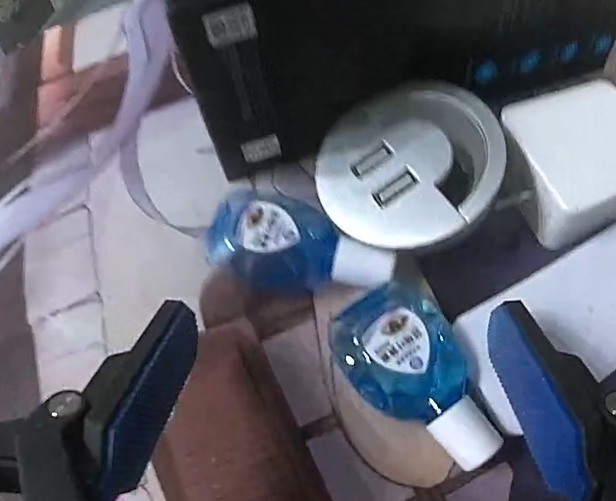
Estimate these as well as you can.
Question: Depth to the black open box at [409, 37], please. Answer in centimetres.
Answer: About 12.8 centimetres.

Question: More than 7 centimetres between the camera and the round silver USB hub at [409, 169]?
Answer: Yes.

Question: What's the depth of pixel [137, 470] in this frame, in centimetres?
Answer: I'd estimate 7.9 centimetres.

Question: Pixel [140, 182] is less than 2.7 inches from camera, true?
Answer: No.

